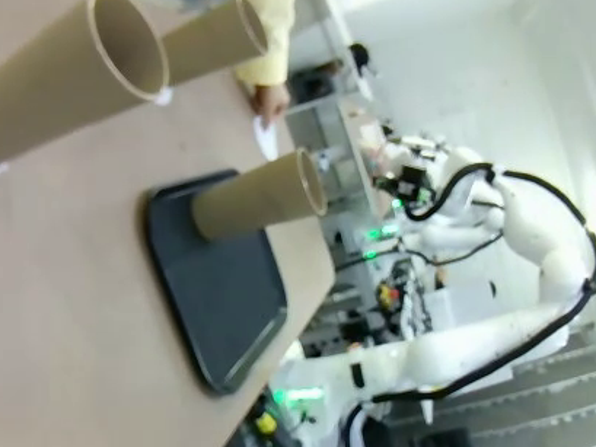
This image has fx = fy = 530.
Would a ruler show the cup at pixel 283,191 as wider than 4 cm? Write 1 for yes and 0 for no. 1
